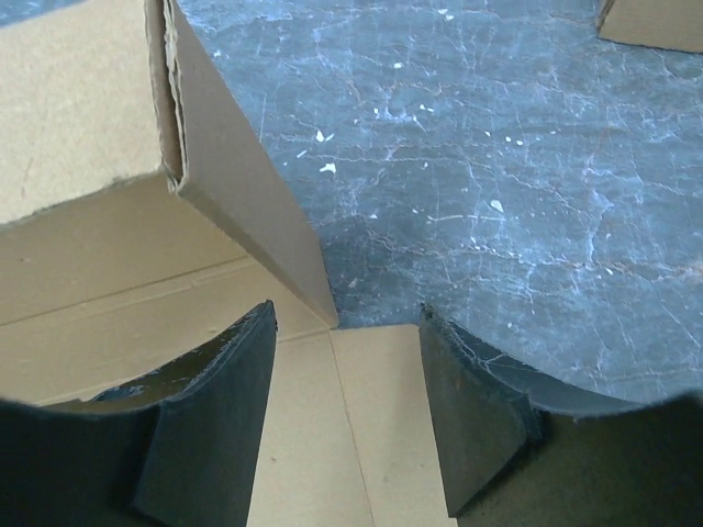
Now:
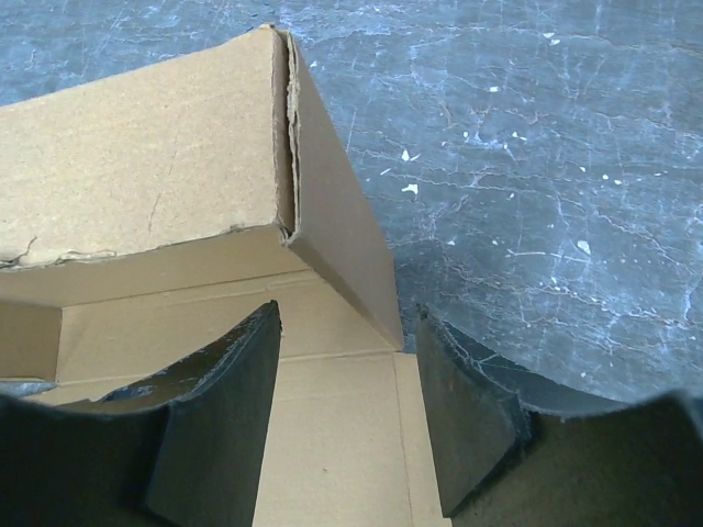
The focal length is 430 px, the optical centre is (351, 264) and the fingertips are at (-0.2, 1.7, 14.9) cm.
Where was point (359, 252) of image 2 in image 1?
[276, 219]
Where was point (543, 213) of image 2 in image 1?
[456, 178]
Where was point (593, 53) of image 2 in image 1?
[485, 26]
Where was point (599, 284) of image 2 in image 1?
[514, 239]
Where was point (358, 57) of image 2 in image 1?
[262, 43]
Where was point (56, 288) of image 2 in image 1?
out of view
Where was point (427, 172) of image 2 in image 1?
[343, 151]
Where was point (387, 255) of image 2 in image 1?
[310, 233]
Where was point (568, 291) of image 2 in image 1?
[487, 249]
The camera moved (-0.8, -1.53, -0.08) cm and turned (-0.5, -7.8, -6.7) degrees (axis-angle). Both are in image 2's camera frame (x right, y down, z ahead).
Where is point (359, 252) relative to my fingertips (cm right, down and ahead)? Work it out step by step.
Match in image 1: (276, 219)
Lens distortion: small
Without the rotation = (276, 219) rotated by (0.5, 7.8, 6.7) degrees = (341, 211)
Disparity in y = 211 - 252 = -41 px
Pixels from centre = 211 - 264 = -53 px
Depth = (focal length × move down - pixels from centre × move ahead) / disparity = (430 × (-1.53) - (-53) × (-0.08)) / (-41) = (-657.9 - 4.24) / (-41) = -662.14 / (-41) = 16.1 cm
Right of the camera = (x - centre x) × depth / focal length = (359 - 351) × 16.1 / 430 = 0.3 cm
Down from the camera = (y - centre y) × depth / focal length = (252 - 264) × 16.1 / 430 = -0.4 cm
Offset = (right, down, depth) - fingertips = (0.3, -0.4, 16.1) - (-0.2, 1.7, 14.9) = (0.5, -2.1, 1.2) cm
Between the fingers? no
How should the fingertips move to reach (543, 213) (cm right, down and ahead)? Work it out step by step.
Match in image 1: (456, 178)
Lens distortion: small
Without the rotation = (456, 178) rotated by (0.5, 7.8, 6.7) degrees = (531, 187)
Disparity in y = 187 - 213 = -26 px
Pixels from centre = 187 - 264 = -77 px
Depth = (focal length × move down - pixels from centre × move ahead) / disparity = (430 × (-1.53) - (-77) × (-0.08)) / (-26) = (-657.9 - 6.16) / (-26) = -664.06 / (-26) = 25.5 cm
Right of the camera = (x - centre x) × depth / focal length = (543 - 351) × 25.5 / 430 = 11.4 cm
Down from the camera = (y - centre y) × depth / focal length = (213 - 264) × 25.5 / 430 = -3.0 cm
Offset = (right, down, depth) - fingertips = (11.4, -3.0, 25.5) - (-0.2, 1.7, 14.9) = (11.6, -4.7, 10.6) cm
Between the fingers? no
